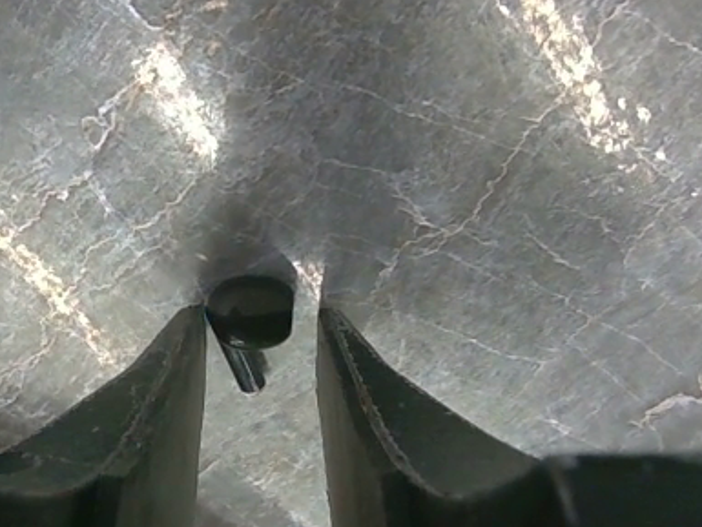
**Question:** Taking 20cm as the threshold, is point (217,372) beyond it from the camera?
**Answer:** No

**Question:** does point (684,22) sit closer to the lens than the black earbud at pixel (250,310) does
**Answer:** Yes

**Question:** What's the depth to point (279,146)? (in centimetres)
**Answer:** 13cm

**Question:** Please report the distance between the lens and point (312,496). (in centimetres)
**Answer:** 18cm

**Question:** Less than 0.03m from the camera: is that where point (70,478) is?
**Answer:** No

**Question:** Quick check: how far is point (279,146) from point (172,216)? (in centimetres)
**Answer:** 3cm

